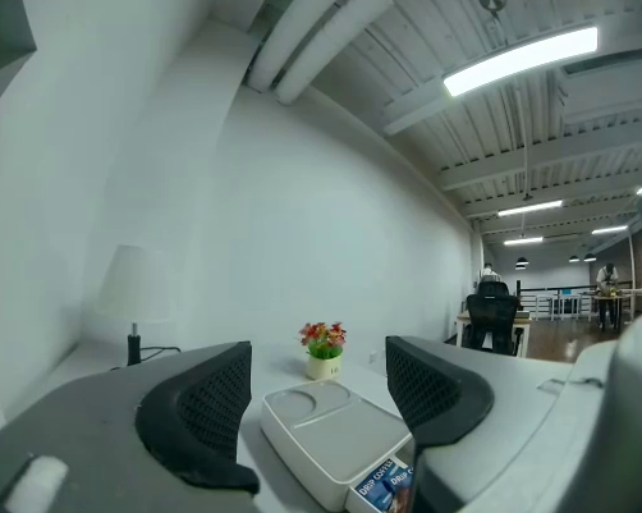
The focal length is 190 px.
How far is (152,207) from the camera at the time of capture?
0.589 metres

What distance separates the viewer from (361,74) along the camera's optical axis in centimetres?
137.4

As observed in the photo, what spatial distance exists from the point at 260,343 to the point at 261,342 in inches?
0.42

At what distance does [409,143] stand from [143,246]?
2913 millimetres

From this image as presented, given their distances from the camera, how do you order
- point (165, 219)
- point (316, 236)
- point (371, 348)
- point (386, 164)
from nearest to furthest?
point (165, 219) → point (316, 236) → point (371, 348) → point (386, 164)

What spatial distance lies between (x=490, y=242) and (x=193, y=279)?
642.9 centimetres

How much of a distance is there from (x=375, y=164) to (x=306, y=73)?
1119 mm

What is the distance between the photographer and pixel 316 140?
137.8cm

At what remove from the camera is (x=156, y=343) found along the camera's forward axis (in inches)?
22.51

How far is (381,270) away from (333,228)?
0.697m

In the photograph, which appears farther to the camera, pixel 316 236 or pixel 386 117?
pixel 386 117

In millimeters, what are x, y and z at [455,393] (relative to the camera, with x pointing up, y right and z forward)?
(-42, 41, 46)

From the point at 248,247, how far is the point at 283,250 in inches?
8.75

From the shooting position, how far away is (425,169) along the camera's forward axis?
2.488m

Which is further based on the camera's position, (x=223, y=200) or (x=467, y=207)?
(x=467, y=207)

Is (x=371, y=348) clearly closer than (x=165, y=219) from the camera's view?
No

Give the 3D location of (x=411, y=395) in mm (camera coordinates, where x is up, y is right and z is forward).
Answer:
(-57, 37, 66)

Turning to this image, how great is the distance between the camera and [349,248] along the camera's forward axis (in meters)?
1.552

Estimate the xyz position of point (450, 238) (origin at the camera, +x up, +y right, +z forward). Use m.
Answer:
(0.297, 2.381, 3.168)

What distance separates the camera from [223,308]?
3.155ft

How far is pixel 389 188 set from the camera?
6.404ft

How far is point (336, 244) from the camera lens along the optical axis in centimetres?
146.9

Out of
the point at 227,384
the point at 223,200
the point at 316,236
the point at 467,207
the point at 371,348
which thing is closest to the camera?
the point at 227,384
